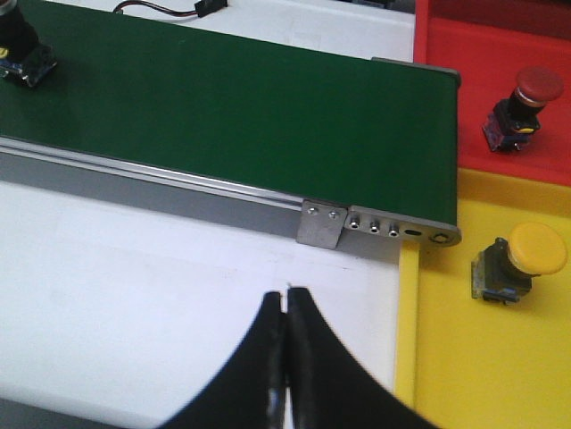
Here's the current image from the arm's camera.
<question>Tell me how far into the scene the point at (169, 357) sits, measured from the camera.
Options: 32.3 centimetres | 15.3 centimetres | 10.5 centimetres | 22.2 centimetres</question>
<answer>32.3 centimetres</answer>
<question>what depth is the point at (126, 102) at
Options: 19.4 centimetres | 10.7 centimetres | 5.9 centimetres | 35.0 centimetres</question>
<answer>35.0 centimetres</answer>
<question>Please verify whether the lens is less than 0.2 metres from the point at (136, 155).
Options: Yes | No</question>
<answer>No</answer>
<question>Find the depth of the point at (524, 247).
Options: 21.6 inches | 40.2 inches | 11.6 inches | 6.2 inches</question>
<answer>11.6 inches</answer>
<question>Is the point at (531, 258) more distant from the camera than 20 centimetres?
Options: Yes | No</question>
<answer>Yes</answer>
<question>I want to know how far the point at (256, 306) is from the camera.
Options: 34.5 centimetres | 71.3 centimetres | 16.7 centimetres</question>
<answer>34.5 centimetres</answer>
